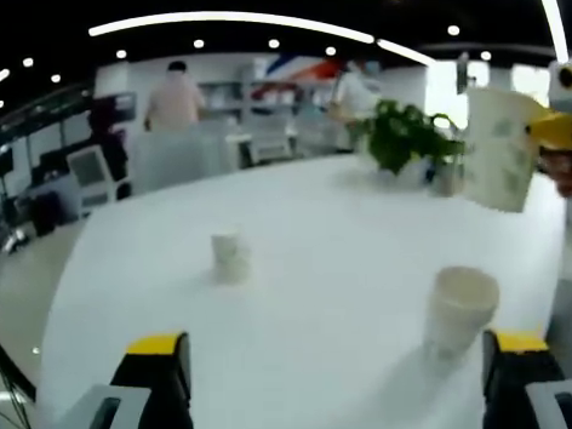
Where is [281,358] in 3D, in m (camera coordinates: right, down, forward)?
(-0.010, 0.161, 0.260)

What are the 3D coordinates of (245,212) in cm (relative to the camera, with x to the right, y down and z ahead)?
(-10.9, -0.5, 69.0)

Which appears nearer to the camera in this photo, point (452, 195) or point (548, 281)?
point (548, 281)

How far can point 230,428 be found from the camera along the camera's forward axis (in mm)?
178

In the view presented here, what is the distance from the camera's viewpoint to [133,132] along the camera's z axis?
255.5 centimetres

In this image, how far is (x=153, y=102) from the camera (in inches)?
80.62

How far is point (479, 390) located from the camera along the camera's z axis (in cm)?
16.4

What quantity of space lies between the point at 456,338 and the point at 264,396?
197mm

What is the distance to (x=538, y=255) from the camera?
0.355m

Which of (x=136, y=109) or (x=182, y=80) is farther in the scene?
(x=136, y=109)

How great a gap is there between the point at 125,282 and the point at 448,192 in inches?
36.03

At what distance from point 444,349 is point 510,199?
0.169 m

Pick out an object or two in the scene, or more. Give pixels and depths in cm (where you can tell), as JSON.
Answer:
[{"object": "potted green plant", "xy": [405, 138], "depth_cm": 71.1}, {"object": "patterned paper cup", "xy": [502, 148], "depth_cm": 11.6}, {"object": "white table", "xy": [315, 264], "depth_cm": 43.6}, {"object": "smaller-looking cup", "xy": [232, 253], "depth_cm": 38.5}, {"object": "white paper cup", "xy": [455, 308], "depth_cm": 17.4}, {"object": "tripod", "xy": [10, 370]}]

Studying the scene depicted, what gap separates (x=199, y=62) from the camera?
4.301m

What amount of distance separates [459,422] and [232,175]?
44.28 inches

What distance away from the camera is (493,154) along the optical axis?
0.122m

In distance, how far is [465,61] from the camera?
140.3 centimetres

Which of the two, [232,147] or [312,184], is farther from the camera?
[232,147]
